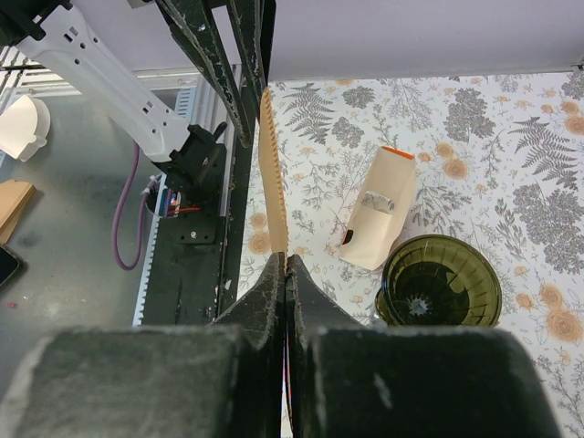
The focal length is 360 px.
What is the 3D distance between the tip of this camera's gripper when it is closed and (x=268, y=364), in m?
0.105

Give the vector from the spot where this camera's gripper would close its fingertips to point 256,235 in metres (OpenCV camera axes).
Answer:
(-0.053, 0.008, 0.442)

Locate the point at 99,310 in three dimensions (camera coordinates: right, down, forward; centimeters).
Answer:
(-30.1, 14.2, 55.7)

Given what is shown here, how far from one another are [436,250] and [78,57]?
0.429 meters

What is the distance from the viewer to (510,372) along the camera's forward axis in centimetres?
3.1

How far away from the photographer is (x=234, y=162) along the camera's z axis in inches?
26.12

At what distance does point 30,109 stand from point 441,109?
81.7cm

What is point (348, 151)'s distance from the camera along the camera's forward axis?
0.646 meters

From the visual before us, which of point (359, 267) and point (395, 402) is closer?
point (395, 402)

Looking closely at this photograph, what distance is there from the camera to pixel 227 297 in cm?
56.1

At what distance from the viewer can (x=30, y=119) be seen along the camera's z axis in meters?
0.713

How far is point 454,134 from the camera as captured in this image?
641mm

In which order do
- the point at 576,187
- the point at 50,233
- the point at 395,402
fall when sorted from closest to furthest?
the point at 395,402 → the point at 576,187 → the point at 50,233

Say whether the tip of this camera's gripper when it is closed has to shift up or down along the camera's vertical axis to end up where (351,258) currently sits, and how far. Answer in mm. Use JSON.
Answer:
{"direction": "down", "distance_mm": 42}

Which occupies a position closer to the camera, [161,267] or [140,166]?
[161,267]

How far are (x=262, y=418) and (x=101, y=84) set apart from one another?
447mm

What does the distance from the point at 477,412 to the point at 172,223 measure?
0.620m

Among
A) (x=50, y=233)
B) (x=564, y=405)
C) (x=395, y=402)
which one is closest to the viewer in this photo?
(x=395, y=402)

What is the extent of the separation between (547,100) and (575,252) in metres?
0.299

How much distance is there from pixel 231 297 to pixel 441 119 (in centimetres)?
49.0

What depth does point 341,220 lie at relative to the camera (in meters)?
0.589

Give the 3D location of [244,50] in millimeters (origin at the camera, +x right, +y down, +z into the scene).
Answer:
(-19, -70, 147)

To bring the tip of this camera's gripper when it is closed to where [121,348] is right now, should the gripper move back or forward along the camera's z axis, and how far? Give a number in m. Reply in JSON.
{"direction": "back", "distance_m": 0.116}

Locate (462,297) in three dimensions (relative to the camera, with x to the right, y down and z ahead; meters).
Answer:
(0.173, 0.077, 0.358)

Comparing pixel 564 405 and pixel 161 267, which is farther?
pixel 161 267

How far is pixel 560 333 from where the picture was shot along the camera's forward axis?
48.7 cm

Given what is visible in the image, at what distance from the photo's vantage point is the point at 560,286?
51.4cm
